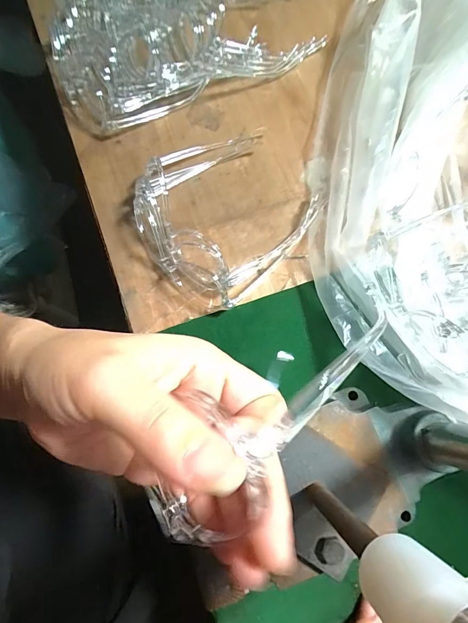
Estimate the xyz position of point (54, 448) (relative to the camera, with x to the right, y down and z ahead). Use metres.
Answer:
(-0.075, 0.057, 0.146)

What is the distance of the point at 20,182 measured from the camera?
57.2 cm

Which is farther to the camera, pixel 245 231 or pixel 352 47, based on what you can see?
pixel 352 47

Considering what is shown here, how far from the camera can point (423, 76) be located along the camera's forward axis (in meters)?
0.341

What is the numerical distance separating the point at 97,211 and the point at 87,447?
282 millimetres

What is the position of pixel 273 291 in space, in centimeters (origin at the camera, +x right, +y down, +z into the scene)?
(3.9, -2.0, 34.1)

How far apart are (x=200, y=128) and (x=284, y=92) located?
0.356ft

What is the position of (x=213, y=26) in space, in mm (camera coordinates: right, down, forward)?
(-20, -280, 343)

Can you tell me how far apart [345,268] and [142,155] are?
24.6cm

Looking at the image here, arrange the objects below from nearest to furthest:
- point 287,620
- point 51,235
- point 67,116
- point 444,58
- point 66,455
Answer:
point 66,455 < point 287,620 < point 444,58 < point 67,116 < point 51,235

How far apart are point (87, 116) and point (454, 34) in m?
0.378

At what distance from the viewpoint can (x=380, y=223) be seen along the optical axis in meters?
0.316

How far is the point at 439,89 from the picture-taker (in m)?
0.332

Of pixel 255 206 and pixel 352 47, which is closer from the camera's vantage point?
pixel 255 206

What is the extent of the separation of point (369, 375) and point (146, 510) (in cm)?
28.9

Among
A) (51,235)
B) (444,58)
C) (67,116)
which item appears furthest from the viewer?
(51,235)

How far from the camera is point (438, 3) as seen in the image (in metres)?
0.379

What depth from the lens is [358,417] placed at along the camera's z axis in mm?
280

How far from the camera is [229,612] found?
26.9cm

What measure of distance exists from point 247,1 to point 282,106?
0.533ft

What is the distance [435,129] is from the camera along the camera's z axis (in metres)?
0.343

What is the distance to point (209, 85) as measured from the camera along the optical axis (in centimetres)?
39.1

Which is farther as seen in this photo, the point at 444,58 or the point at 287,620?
the point at 444,58
